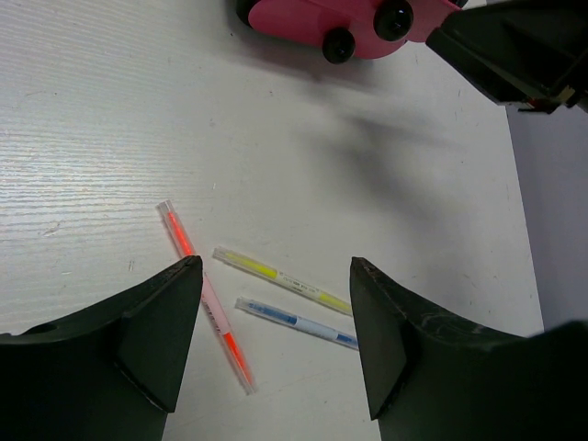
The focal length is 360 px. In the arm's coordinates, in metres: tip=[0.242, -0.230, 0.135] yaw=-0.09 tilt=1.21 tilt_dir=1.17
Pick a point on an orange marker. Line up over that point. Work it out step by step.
Orange marker: pixel (211, 303)
Going straight down, the gripper lands at: (166, 279)
Offset right in the image ≈ 0.033 m
Offset up in the image ≈ -0.016 m
Image right, in the arm's axes = (cos(yaw), sin(yaw)) = (cos(-0.09), sin(-0.09)) = (0.996, -0.090)
Image up, in the arm's axes = (-sin(yaw), cos(yaw)) = (0.090, 0.996)
Move = offset right * image right + offset up * image up = 0.033 * (0.996, -0.090) + (-0.016) * (0.090, 0.996) = (0.031, -0.019) m
Goal = tip + move = (0.242, -0.230) + (0.031, -0.019) = (0.273, -0.249) m
Length of the move = sqrt(0.031^2 + (-0.019)^2) = 0.036 m
Lined up to begin with (within 0.02 m)? 0.036 >= 0.02, so no
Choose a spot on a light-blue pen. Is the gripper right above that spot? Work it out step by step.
Light-blue pen: pixel (252, 307)
Going straight down, the gripper lands at: (166, 279)
Offset right in the image ≈ 0.067 m
Offset up in the image ≈ -0.019 m
Image right, in the arm's axes = (cos(yaw), sin(yaw)) = (cos(-0.09), sin(-0.09)) = (0.996, -0.090)
Image up, in the arm's axes = (-sin(yaw), cos(yaw)) = (0.090, 0.996)
Move = offset right * image right + offset up * image up = 0.067 * (0.996, -0.090) + (-0.019) * (0.090, 0.996) = (0.065, -0.025) m
Goal = tip + move = (0.242, -0.230) + (0.065, -0.025) = (0.307, -0.255) m
Length of the move = sqrt(0.065^2 + (-0.025)^2) = 0.070 m
Lined up (within 0.02 m)? 0.070 >= 0.02, so no
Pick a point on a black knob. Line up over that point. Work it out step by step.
Black knob: pixel (392, 20)
Going straight down, the gripper lands at: (166, 279)
Offset right in the image ≈ 0.122 m
Offset up in the image ≈ 0.198 m
Image right, in the arm's axes = (cos(yaw), sin(yaw)) = (cos(-0.09), sin(-0.09)) = (0.996, -0.090)
Image up, in the arm's axes = (-sin(yaw), cos(yaw)) = (0.090, 0.996)
Move = offset right * image right + offset up * image up = 0.122 * (0.996, -0.090) + 0.198 * (0.090, 0.996) = (0.139, 0.186) m
Goal = tip + move = (0.242, -0.230) + (0.139, 0.186) = (0.381, -0.044) m
Length of the move = sqrt(0.139^2 + 0.186^2) = 0.232 m
Lined up to begin with (within 0.02 m)? 0.232 >= 0.02, so no
